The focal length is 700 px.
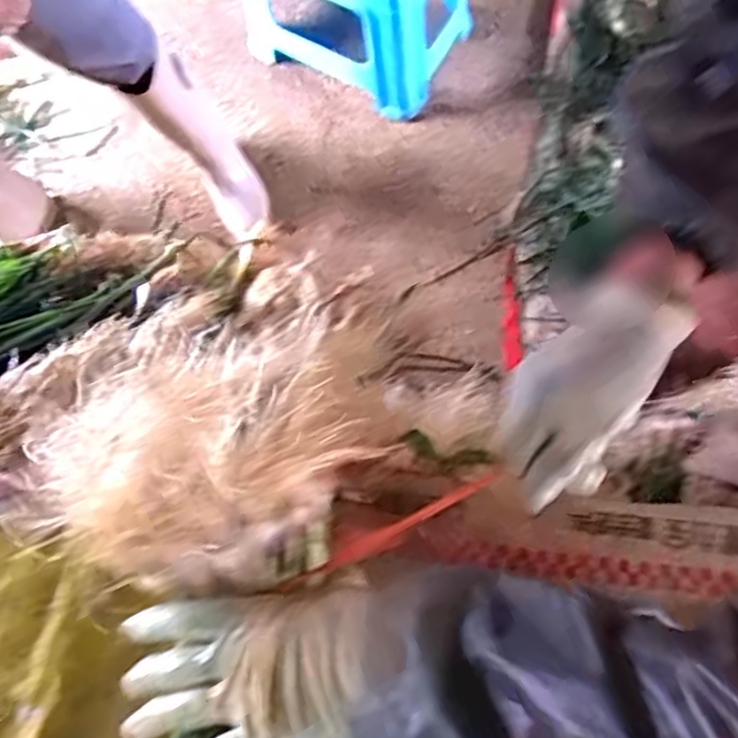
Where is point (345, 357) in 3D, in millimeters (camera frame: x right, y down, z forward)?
(-12, -7, 421)

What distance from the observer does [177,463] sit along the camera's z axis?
1.177 feet

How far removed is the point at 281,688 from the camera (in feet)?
1.146

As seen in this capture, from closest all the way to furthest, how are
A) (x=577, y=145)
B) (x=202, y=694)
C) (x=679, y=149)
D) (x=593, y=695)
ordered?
(x=593, y=695) < (x=679, y=149) < (x=202, y=694) < (x=577, y=145)

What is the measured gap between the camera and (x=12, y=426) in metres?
0.499

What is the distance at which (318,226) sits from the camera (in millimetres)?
1266

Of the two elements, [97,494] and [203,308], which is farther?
[203,308]

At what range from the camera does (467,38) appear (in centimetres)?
135.0

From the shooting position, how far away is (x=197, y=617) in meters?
0.388

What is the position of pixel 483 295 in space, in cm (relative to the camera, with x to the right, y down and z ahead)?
(20.0, -12.6, 119.1)

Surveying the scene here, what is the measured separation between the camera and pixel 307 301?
0.642 m

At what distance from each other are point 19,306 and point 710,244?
53.8cm

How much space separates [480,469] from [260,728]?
200 millimetres

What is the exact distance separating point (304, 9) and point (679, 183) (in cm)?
123.9

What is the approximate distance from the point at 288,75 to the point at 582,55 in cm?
57.0

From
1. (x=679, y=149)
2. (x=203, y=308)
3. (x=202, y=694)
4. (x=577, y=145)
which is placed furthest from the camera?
(x=577, y=145)

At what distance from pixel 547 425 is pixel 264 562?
17.2 centimetres

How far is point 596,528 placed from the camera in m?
0.417

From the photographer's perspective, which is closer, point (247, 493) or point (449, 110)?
point (247, 493)

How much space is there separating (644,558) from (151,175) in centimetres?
116.5

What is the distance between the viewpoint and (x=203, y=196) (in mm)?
1302

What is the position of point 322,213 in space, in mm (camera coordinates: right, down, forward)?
(-79, -280, 1280)

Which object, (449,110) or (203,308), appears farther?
(449,110)
